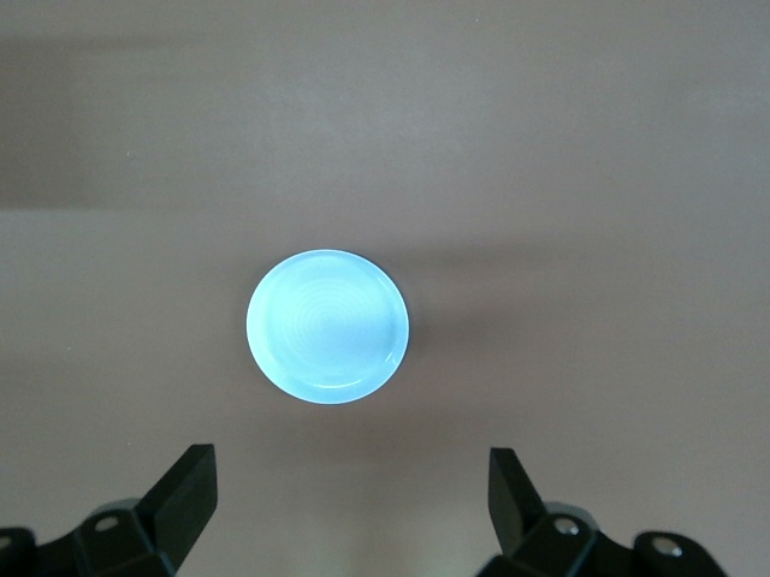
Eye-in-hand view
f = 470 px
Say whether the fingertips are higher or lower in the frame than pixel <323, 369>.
The fingertips are lower in the frame.
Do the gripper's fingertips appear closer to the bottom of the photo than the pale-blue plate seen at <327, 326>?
Yes.
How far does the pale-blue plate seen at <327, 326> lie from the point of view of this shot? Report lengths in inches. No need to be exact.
Estimated at 21 in.
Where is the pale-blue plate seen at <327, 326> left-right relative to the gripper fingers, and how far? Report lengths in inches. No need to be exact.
Should be 2 in left.
